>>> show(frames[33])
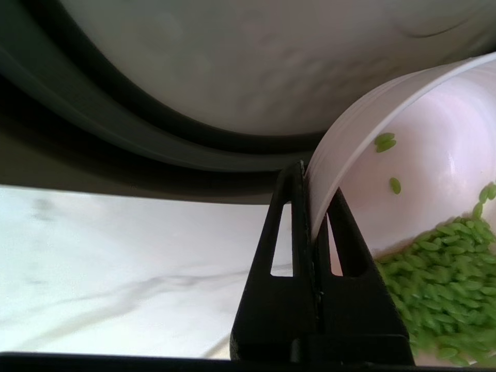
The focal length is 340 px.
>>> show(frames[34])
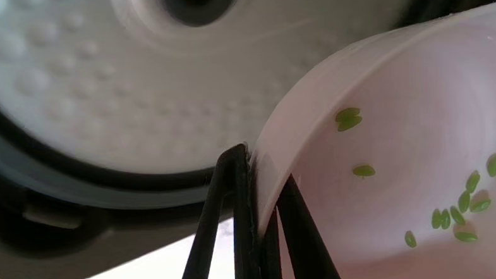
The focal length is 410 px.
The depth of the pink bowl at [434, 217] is 18.9 centimeters.
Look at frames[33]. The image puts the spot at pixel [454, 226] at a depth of 16.6 centimeters.
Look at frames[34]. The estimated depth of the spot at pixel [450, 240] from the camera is 18.8 centimeters.
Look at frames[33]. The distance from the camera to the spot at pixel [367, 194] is 16.2 centimeters.
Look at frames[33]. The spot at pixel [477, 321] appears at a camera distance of 15.2 centimeters.
